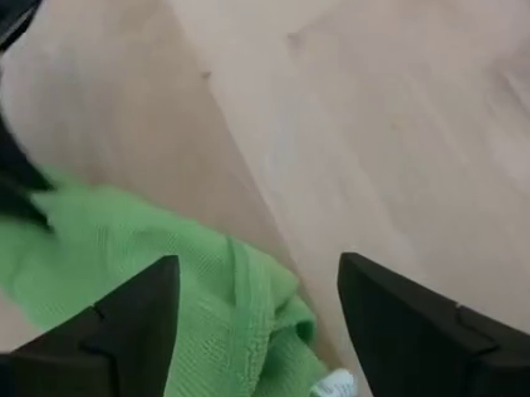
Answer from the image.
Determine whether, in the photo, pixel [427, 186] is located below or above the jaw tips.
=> Above
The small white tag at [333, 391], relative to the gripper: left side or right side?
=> Right
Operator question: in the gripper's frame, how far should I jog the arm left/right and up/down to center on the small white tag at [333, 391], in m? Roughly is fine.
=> 0.04 metres right and 0.07 metres down
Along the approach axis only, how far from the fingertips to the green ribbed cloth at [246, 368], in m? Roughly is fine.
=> 0.03 metres
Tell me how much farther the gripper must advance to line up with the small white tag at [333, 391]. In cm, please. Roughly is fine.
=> 3 centimetres
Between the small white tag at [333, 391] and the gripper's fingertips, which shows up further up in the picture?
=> The gripper's fingertips
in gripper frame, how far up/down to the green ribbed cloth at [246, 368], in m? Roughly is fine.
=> 0.06 metres down
